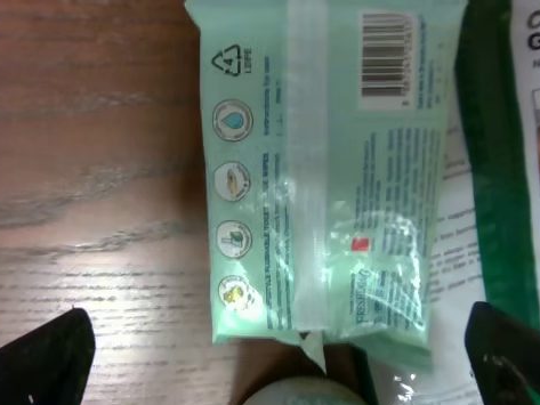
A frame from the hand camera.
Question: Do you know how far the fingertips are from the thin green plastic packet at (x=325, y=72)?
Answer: 0.07 metres

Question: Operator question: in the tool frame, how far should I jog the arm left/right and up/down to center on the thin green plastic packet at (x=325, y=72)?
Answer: right 0.02 metres, up 0.06 metres

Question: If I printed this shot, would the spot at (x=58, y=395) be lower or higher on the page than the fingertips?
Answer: lower

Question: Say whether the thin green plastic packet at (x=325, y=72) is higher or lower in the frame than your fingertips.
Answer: higher

